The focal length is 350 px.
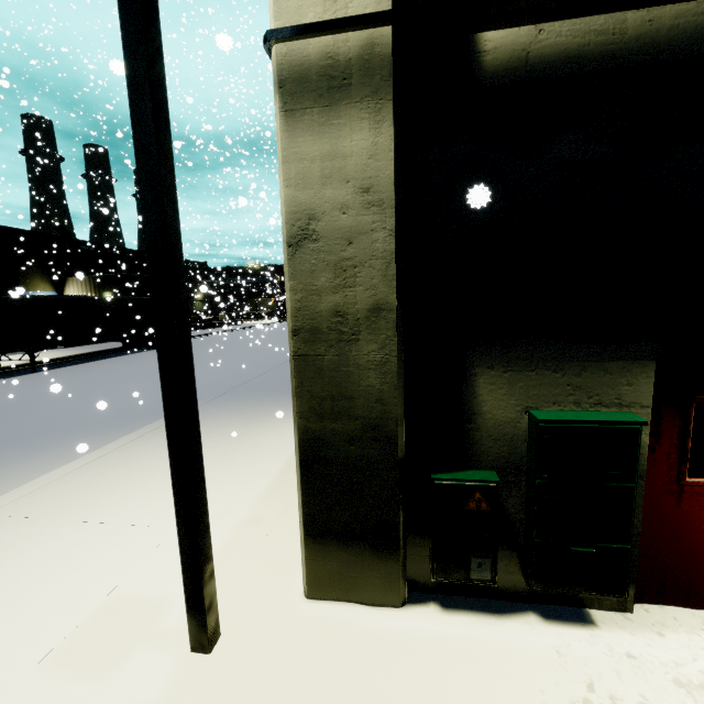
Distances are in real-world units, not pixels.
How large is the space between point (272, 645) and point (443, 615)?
1.53 meters

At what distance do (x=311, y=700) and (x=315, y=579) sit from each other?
2.93 feet

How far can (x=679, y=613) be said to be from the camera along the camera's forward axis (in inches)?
123

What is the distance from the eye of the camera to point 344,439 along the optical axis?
3109 millimetres

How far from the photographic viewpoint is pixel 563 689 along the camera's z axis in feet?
8.38

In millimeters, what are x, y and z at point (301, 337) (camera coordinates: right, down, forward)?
(-432, -128, 3037)

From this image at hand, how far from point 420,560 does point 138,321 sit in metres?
27.7

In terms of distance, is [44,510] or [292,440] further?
[292,440]

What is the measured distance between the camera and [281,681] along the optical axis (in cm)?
267

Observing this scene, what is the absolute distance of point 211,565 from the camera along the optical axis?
2.94m

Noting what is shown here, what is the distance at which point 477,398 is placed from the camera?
10.1ft

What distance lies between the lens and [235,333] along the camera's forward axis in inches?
1559

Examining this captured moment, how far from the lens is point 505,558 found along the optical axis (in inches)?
128

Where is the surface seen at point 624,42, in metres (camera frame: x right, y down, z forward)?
(1.97, -2.25, 2.55)

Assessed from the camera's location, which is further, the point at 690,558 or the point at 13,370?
the point at 13,370

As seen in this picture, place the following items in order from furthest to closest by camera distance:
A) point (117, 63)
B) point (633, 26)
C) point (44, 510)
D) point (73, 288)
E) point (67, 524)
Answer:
1. point (73, 288)
2. point (44, 510)
3. point (67, 524)
4. point (117, 63)
5. point (633, 26)

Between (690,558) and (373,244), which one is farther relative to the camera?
(690,558)

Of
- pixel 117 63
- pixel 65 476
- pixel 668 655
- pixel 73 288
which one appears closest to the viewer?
pixel 668 655

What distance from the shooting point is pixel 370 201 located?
9.14 feet

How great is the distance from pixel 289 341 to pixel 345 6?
8.44 ft

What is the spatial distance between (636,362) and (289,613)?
373cm

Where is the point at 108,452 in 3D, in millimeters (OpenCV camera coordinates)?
(-4905, 2026, 7086)

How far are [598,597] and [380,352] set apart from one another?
2.99m
